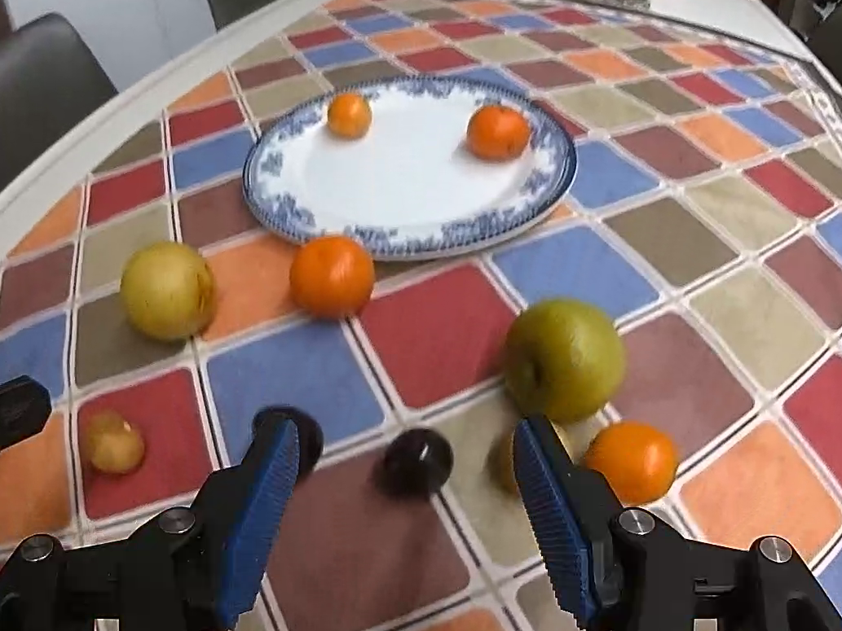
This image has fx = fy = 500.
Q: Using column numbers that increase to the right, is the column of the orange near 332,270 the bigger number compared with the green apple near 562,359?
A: no
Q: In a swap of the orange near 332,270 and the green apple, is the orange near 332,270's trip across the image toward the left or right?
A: right
